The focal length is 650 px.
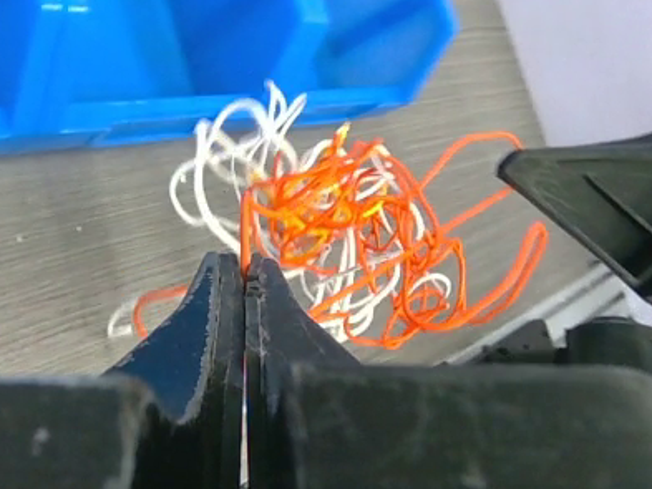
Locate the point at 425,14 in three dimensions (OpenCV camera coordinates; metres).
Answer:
(0.072, -0.167, 0.469)

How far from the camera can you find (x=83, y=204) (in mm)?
357

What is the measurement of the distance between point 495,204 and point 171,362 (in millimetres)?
617

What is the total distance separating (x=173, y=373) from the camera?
81 millimetres

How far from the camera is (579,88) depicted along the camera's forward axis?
0.780 metres

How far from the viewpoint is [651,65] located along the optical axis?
2.398ft

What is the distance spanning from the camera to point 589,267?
0.787 meters

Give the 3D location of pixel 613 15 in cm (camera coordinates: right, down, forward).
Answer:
(31.9, -25.6, 74.1)

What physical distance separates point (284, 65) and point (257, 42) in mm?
23

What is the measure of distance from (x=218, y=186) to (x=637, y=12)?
0.550 meters

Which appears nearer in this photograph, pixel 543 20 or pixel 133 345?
pixel 133 345

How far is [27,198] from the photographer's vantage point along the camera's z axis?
33.5cm

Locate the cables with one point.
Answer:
[345, 232]

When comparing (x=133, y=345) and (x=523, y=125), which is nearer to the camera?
(x=133, y=345)

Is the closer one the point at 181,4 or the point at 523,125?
the point at 181,4

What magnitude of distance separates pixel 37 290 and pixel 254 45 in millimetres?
187

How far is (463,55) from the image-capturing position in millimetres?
693

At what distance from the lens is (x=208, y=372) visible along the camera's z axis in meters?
0.081
